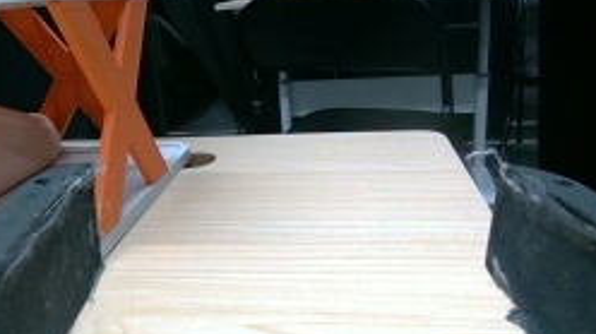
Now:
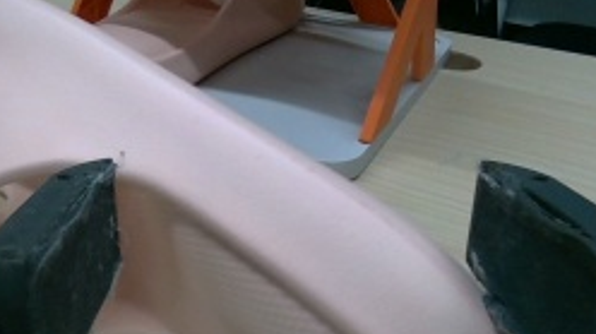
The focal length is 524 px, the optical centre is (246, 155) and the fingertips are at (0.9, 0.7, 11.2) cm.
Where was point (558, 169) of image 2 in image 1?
[267, 225]
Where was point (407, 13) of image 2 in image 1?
[106, 132]
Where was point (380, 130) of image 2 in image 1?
[110, 230]
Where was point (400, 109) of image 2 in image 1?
[131, 209]
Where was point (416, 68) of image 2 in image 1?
[145, 173]
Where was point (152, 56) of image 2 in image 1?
out of view
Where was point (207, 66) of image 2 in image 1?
out of view
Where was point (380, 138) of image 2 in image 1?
[112, 237]
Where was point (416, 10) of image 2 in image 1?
[114, 128]
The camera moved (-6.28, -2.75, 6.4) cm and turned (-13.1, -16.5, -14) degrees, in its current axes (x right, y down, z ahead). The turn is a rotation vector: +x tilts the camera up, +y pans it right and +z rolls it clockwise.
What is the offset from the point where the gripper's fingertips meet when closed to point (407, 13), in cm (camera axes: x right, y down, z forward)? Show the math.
In image 1: (106, 132)
Lens distortion: small
Corrected for the turn = (106, 132) rotated by (13.1, 16.5, 14) degrees = (281, -4)
Shift in x = 281 − 407 = -126 px
Pixels from centre = 281 − 246 = 35 px
Depth = (focal length × move right − pixels from centre × move ahead) ÷ shift = (524 × (-6.28) − 35 × 6.4) ÷ (-126) = (-3290.72 − 224) ÷ (-126) = -3514.72 ÷ (-126) = 27.9 cm
Right of the camera = (x − centre x) × depth ÷ focal length = (407 − 246) × 27.9 ÷ 524 = 8.6 cm
Down from the camera = (y − centre y) × depth ÷ focal length = (13 − 155) × 27.9 ÷ 524 = -7.6 cm
From the fingertips = (right, down, depth) − fingertips = (8.6, -7.6, 27.9) − (0.9, 0.7, 11.2) = (7.7, -8.3, 16.7) cm
Would closing now pinch that exact spot? no
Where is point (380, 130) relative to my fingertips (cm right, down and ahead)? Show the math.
In image 1: (110, 230)
Lens distortion: small
Corrected for the turn = (110, 230) rotated by (13.1, 16.5, 14) degrees = (264, 94)
Shift in x = 264 − 380 = -116 px
Pixels from centre = 264 − 246 = 18 px
Depth = (focal length × move right − pixels from centre × move ahead) ÷ shift = (524 × (-6.28) − 18 × 6.4) ÷ (-116) = (-3290.72 − 115.2) ÷ (-116) = -3405.92 ÷ (-116) = 29.4 cm
Right of the camera = (x − centre x) × depth ÷ focal length = (380 − 246) × 29.4 ÷ 524 = 7.5 cm
Down from the camera = (y − centre y) × depth ÷ focal length = (130 − 155) × 29.4 ÷ 524 = -1.4 cm
From the fingertips = (right, down, depth) − fingertips = (7.5, -1.4, 29.4) − (0.9, 0.7, 11.2) = (6.6, -2.1, 18.2) cm
Would closing now pinch that exact spot? no
